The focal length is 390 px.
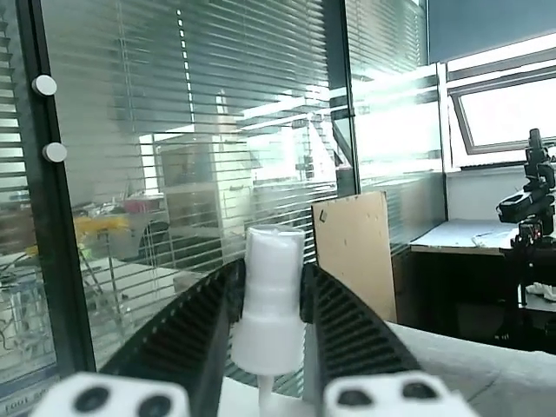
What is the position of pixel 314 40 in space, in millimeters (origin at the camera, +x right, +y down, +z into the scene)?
(83, -491, 1146)

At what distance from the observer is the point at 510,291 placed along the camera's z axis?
1059 mm

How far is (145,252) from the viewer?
2.408 ft

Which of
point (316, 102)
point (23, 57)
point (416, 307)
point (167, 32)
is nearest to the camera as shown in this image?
point (23, 57)

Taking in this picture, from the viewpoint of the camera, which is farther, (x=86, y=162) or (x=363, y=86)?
(x=363, y=86)

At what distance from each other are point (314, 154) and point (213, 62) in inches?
15.75

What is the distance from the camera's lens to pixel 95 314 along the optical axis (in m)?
0.660

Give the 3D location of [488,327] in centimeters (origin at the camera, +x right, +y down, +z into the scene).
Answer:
(82.7, 48.7, 160.8)

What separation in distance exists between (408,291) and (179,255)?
1045 mm

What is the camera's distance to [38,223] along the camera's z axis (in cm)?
58.9

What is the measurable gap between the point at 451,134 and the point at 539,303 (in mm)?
1087

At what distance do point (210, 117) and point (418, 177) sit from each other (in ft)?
3.608

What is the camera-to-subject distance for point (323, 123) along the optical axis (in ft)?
3.842

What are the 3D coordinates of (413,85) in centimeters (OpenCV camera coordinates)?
(54.0, -52.2, 166.3)

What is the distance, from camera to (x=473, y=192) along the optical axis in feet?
6.145

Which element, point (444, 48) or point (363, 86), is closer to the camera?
point (363, 86)

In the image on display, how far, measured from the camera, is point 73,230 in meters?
0.623

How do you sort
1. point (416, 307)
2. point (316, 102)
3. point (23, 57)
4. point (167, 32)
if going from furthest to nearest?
point (416, 307) → point (316, 102) → point (167, 32) → point (23, 57)

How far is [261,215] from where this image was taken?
3.182 feet

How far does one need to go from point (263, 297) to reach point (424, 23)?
1930mm

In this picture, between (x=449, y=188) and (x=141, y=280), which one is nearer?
(x=141, y=280)

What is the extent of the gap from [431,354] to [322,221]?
2.506 ft

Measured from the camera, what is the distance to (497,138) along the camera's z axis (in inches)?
71.45
